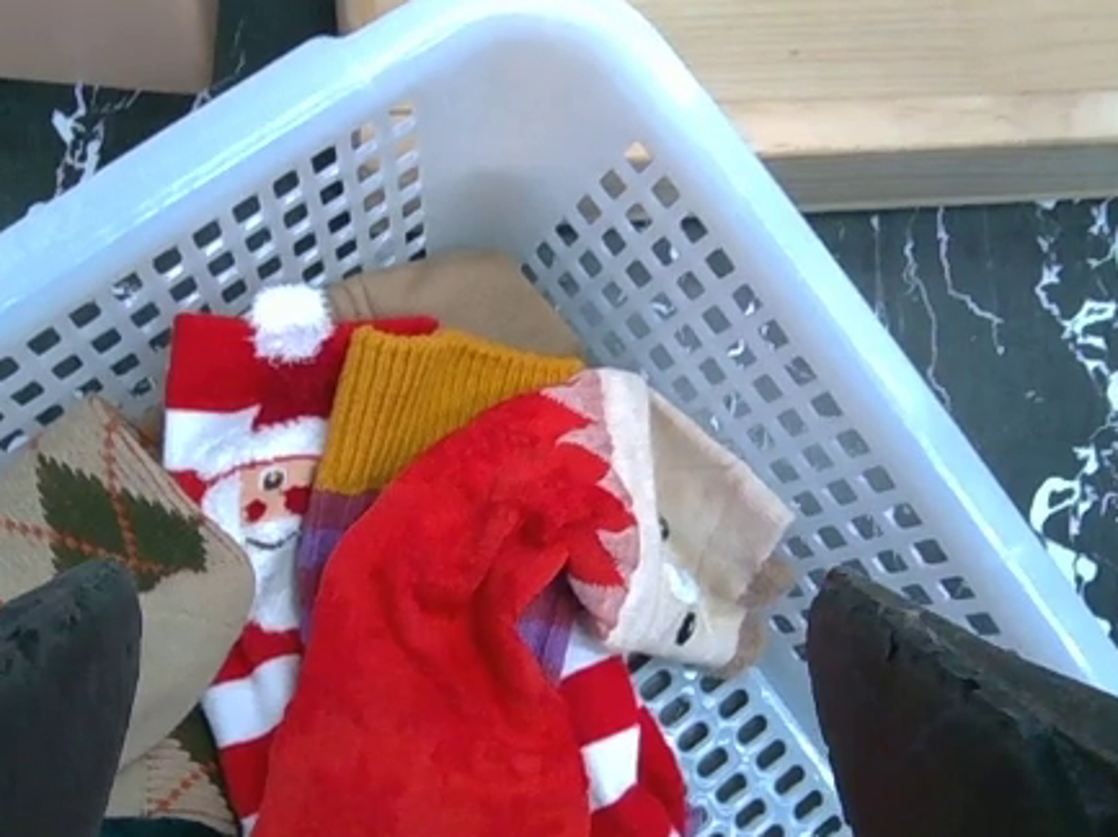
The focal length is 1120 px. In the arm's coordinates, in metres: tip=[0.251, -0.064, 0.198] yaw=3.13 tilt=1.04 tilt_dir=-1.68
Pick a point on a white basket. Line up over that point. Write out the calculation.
White basket: at (504, 122)
Where the gripper would land: (401, 597)
Offset right in the image ≈ 0.023 m
Offset up in the image ≈ 0.112 m
Image right, in the arm's axes = (cos(yaw), sin(yaw)) = (cos(3.13), sin(3.13)) = (-1.000, 0.012)
Image up, in the arm's axes = (-sin(yaw), cos(yaw)) = (-0.012, -1.000)
Move = offset right · image right + offset up · image up = 0.023 · (-1.000, 0.012) + 0.112 · (-0.012, -1.000) = (-0.024, -0.112) m
Goal = tip + move = (0.251, -0.064) + (-0.024, -0.112) = (0.227, -0.176) m
Length of the move = √((-0.024)² + (-0.112)²) = 0.115 m
Already lined up (within 0.02 m)? 0.115 ≥ 0.02, so no
